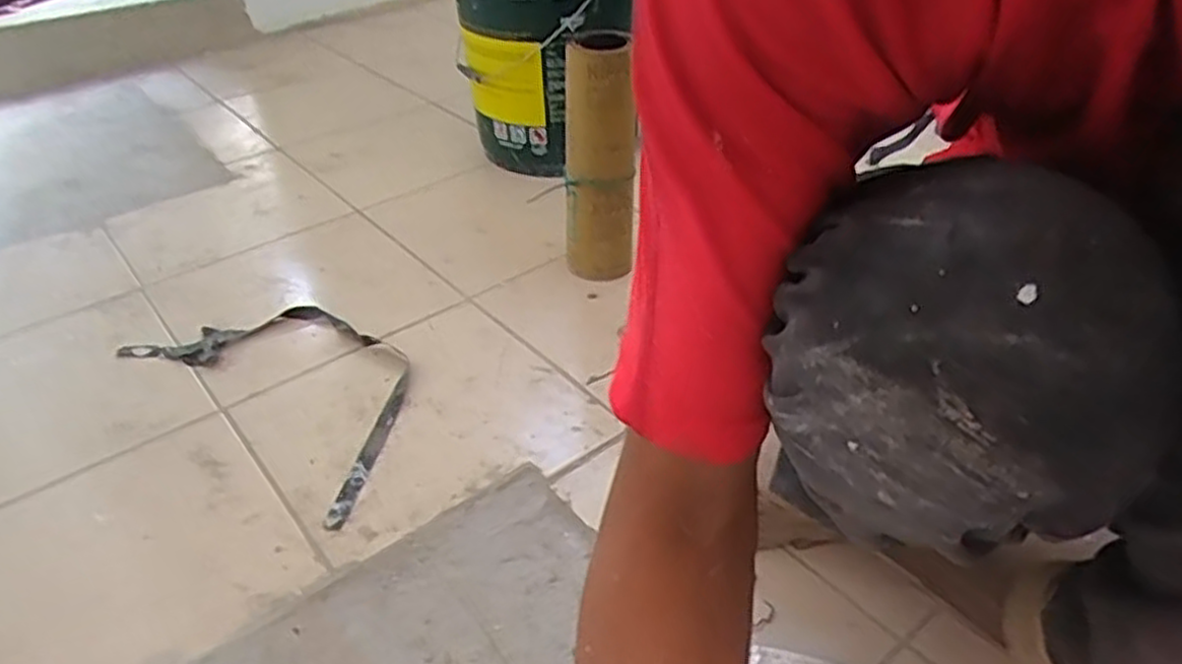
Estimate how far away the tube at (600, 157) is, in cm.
90.8
